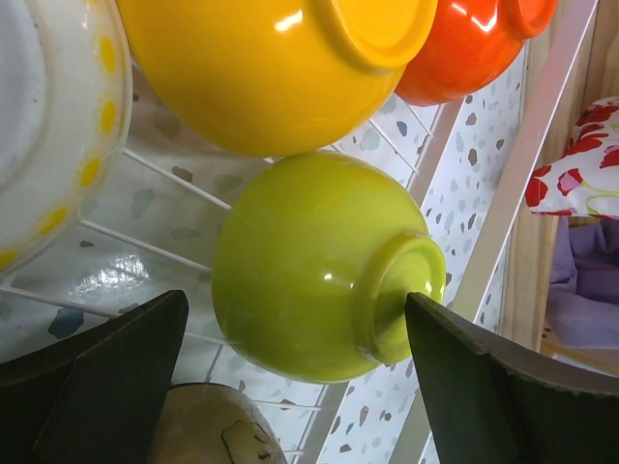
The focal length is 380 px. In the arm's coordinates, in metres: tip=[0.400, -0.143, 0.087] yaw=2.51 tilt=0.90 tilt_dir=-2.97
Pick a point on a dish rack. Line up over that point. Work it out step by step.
Dish rack: pixel (177, 265)
Where the gripper would land: (294, 297)
Gap right in the image: about -0.017 m
Gap up in the image: about -0.002 m
Image right, in the arm's axes = (cos(yaw), sin(yaw)) = (cos(2.51), sin(2.51)) = (-0.807, 0.590)
Image up, in the arm's axes = (-sin(yaw), cos(yaw)) = (-0.590, -0.807)
Move = gap right * image right + gap up * image up = -0.017 * (-0.807, 0.590) + (-0.002) * (-0.590, -0.807) = (0.015, -0.008) m
Goal = tip + move = (0.400, -0.143) + (0.015, -0.008) = (0.415, -0.151) m
Length of the move = sqrt(0.015^2 + (-0.008)^2) = 0.017 m
Lined up before the move (within 0.02 m)? 0.017 < 0.02, so yes
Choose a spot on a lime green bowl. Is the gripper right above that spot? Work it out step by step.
Lime green bowl: pixel (325, 246)
Where the gripper would land: (294, 297)
Gap right in the image: about 0.003 m
Gap up in the image: about 0.023 m
Image right, in the arm's axes = (cos(yaw), sin(yaw)) = (cos(2.51), sin(2.51)) = (-0.807, 0.590)
Image up, in the arm's axes = (-sin(yaw), cos(yaw)) = (-0.590, -0.807)
Move = gap right * image right + gap up * image up = 0.003 * (-0.807, 0.590) + 0.023 * (-0.590, -0.807) = (-0.016, -0.017) m
Goal = tip + move = (0.400, -0.143) + (-0.016, -0.017) = (0.384, -0.160) m
Length of the move = sqrt((-0.016)^2 + (-0.017)^2) = 0.023 m
Lined up (within 0.02 m)? 0.023 >= 0.02, so no
